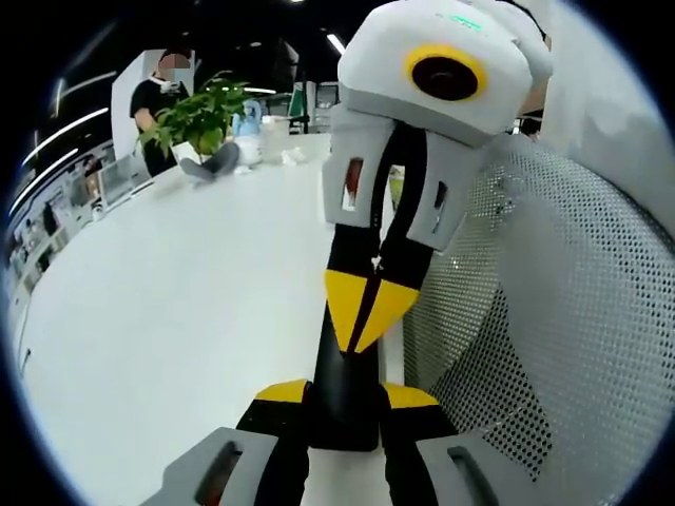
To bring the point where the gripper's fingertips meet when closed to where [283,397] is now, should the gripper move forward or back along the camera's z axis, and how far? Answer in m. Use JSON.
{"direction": "back", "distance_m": 0.043}

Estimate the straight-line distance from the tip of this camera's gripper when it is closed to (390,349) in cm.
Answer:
3.8

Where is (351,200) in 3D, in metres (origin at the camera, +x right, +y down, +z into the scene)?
(0.001, -0.035, 0.104)

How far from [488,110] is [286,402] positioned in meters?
0.148

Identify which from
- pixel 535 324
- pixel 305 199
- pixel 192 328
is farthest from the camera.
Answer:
pixel 305 199

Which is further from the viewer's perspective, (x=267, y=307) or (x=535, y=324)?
(x=267, y=307)

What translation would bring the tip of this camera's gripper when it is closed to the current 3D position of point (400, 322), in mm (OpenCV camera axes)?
(42, -13, 39)

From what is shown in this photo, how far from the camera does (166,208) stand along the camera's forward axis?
0.353 m

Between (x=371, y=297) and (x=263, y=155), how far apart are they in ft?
1.918

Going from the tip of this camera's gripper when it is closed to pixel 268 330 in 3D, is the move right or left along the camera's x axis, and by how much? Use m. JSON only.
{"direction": "left", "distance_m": 0.058}

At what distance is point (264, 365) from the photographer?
0.441 ft

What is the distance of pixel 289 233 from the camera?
261 millimetres

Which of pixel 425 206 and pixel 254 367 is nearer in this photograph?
pixel 425 206

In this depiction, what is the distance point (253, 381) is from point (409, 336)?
13.0cm

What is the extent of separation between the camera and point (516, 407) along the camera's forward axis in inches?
3.56

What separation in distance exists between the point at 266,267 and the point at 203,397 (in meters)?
0.137

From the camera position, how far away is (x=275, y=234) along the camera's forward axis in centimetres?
25.8

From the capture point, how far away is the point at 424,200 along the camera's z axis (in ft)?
0.325

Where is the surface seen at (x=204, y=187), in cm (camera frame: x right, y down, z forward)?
(-35.5, -20.9, 43.5)

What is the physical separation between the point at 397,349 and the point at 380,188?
0.345 feet

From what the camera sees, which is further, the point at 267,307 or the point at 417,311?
the point at 417,311

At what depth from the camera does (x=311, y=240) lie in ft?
0.814

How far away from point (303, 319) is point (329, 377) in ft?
0.196

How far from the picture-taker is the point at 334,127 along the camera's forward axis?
0.092 m

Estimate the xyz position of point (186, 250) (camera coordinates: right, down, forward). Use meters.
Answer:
(-0.210, -0.029, 0.233)

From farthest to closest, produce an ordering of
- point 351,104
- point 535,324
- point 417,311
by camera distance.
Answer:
point 417,311 → point 535,324 → point 351,104

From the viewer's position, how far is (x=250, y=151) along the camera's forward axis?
50.9 cm
